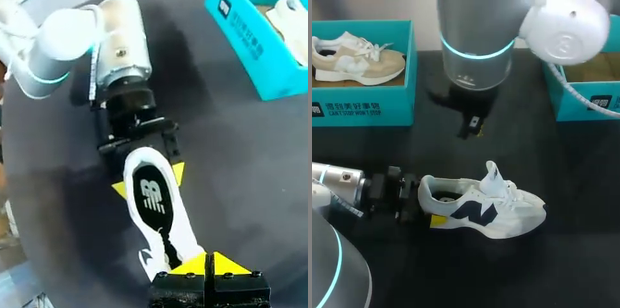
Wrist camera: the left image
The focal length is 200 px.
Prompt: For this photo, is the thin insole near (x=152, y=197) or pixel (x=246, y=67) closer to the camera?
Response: The thin insole near (x=152, y=197).

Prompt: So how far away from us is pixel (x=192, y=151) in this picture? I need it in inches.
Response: 14.2in.

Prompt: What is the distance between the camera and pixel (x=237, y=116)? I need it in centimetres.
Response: 36.8cm.

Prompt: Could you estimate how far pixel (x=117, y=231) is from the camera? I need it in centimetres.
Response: 34.4cm.

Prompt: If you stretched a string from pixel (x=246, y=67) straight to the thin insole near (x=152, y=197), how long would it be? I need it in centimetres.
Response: 35.1cm.

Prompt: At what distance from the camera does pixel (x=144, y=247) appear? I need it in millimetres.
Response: 333mm.

